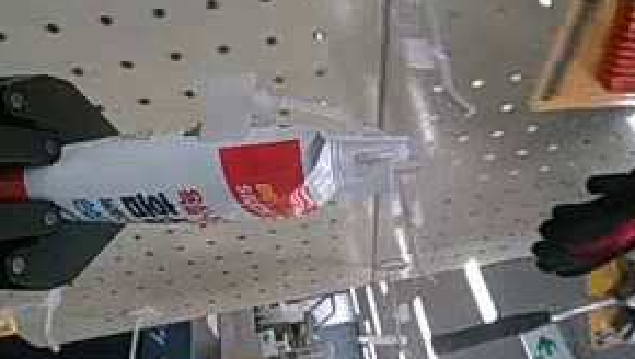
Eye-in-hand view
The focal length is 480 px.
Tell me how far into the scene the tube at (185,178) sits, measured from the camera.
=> 10.6 cm
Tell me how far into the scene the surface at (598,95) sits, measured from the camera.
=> 24.0 cm
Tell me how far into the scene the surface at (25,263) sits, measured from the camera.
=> 11.0 cm
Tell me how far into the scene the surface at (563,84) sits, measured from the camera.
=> 23.3 cm
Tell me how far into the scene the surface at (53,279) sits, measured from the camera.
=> 11.9 cm
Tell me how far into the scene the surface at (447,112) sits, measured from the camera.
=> 35.3 cm
